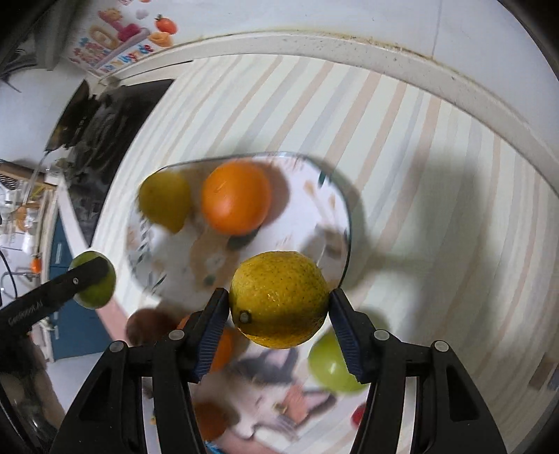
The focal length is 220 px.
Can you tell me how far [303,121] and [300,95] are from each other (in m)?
0.043

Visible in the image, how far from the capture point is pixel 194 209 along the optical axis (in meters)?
0.233

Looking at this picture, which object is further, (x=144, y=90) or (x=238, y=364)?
(x=144, y=90)

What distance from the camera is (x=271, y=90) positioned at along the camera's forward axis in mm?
233

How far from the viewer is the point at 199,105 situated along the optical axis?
0.272 meters

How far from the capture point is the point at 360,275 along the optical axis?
6.98 inches

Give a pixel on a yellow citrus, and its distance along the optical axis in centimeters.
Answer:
[278,299], 9.4 centimeters

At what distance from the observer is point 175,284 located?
0.223 metres

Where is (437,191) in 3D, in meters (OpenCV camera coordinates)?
(0.153, -0.044, 0.161)

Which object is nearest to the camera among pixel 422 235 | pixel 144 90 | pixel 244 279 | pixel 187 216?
pixel 244 279

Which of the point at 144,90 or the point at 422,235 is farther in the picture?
the point at 144,90

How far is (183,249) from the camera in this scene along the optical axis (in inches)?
9.12

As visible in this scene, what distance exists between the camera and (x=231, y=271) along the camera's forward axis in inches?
8.17

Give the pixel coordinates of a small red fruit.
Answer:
(357,417)

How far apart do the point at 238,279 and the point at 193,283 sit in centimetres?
13.9

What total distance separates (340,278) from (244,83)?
286 mm

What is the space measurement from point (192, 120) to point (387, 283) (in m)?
0.328

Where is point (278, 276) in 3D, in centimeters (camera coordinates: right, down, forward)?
(0.0, 1.8, 9.8)

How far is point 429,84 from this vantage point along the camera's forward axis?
157 mm

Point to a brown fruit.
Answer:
(147, 327)
